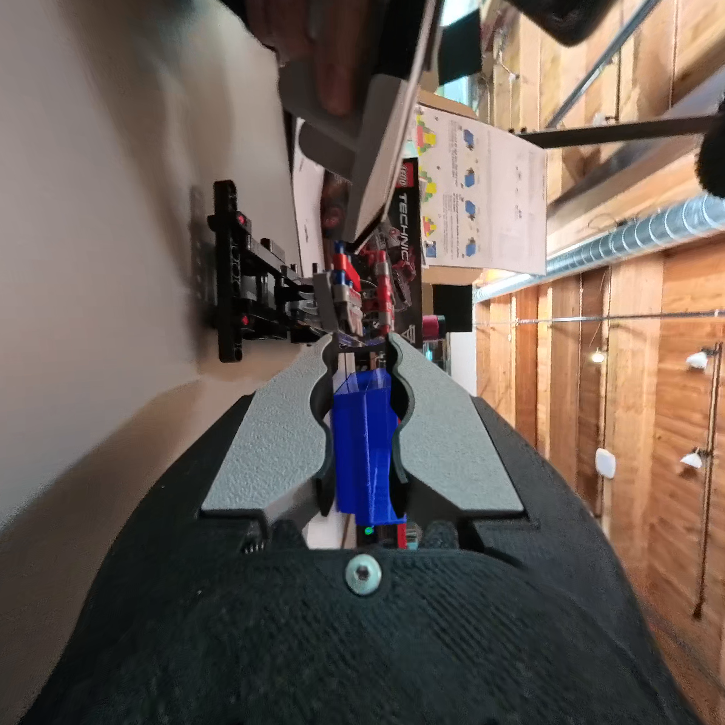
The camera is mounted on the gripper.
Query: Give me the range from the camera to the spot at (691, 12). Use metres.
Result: Roughly 2.56 metres from the viewpoint.
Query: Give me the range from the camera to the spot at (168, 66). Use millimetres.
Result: The depth is 130 millimetres.
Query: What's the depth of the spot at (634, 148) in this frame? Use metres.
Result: Close to 2.10 metres.
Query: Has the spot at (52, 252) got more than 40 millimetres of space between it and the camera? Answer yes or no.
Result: yes
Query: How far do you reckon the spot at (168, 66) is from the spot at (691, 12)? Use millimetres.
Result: About 4697 millimetres.
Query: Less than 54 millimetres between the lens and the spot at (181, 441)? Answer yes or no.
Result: no
